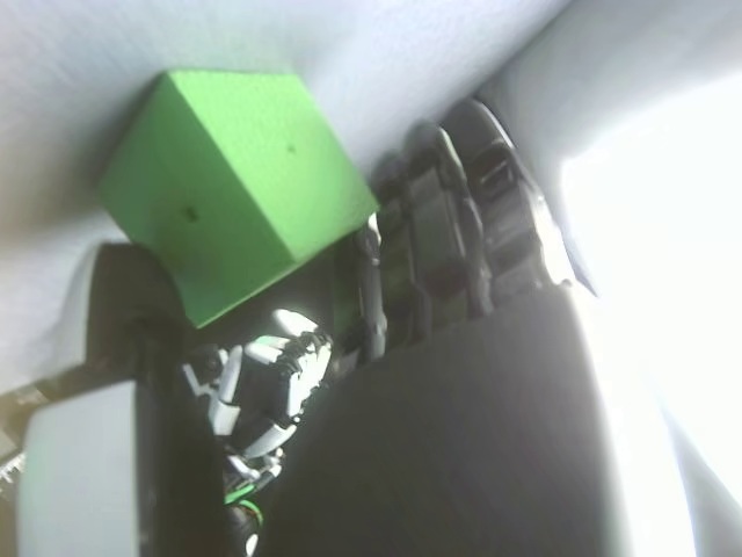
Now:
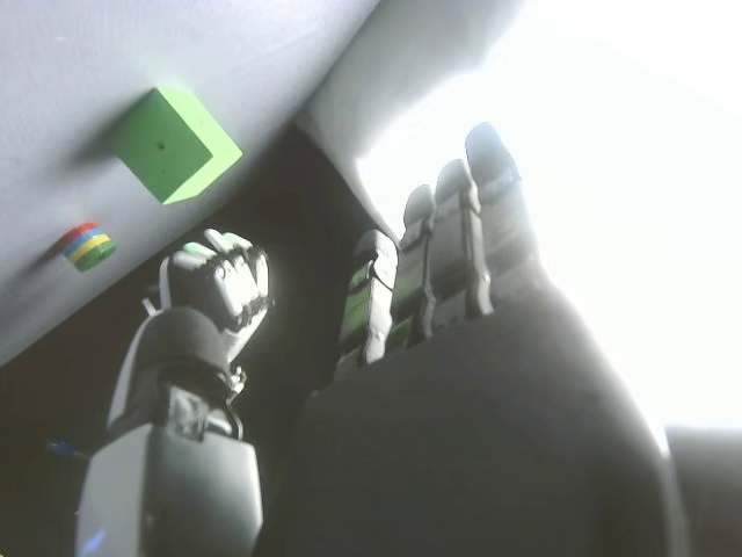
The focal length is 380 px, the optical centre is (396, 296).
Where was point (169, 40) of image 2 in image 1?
out of view
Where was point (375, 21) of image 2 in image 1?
out of view
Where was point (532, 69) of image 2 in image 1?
out of view
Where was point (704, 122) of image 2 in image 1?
out of view
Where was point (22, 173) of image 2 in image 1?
out of view
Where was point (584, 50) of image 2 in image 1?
out of view
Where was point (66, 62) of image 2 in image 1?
out of view
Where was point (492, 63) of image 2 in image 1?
out of view
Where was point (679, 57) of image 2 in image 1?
out of view
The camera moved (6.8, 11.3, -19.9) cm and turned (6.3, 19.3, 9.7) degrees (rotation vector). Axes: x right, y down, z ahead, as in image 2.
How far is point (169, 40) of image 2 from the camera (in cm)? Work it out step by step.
Same point in image 1: out of view, so can't triangulate
Depth ~ 25.7 cm
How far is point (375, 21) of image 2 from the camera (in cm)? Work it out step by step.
Same point in image 1: out of view, so can't triangulate
Depth ~ 50.2 cm
